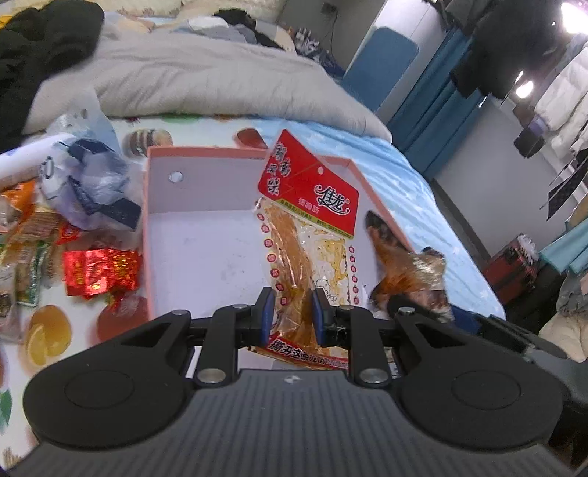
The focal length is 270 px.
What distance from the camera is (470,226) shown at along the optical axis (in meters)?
1.90

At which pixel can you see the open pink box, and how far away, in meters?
(206, 249), 0.363 meters

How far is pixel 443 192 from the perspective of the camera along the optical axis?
6.744 ft

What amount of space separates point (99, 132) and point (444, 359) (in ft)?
1.63

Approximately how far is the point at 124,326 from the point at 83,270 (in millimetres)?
82

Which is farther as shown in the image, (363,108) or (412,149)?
(412,149)

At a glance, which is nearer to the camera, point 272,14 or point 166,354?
point 166,354

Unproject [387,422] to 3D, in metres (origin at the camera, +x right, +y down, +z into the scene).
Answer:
(0.019, 0.039, 0.043)

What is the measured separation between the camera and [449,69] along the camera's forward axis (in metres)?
1.62

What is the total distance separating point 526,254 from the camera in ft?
3.72

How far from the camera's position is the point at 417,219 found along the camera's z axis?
61.6cm

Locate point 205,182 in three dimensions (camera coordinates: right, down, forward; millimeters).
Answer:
(-119, -66, 359)

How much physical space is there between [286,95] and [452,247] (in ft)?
1.87

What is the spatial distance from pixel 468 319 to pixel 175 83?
64.3cm

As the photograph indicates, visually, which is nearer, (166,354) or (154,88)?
(166,354)

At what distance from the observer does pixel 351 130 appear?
2.399ft

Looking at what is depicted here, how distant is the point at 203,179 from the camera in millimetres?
355

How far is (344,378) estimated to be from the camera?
0.194 ft
